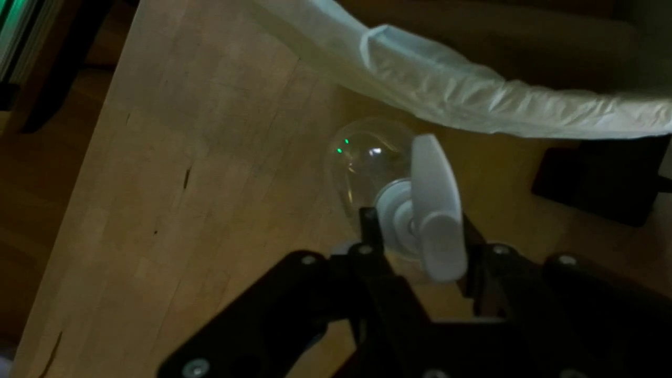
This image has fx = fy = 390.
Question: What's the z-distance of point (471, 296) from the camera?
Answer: I'd say 13.9 centimetres.

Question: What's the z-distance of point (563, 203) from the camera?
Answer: I'd say 35.9 centimetres.

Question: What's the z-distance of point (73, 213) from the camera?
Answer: I'd say 40.2 centimetres.

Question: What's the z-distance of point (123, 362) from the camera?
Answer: I'd say 42.7 centimetres.

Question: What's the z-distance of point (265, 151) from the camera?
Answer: I'd say 38.1 centimetres.

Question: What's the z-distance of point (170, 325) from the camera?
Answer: I'd say 41.6 centimetres.

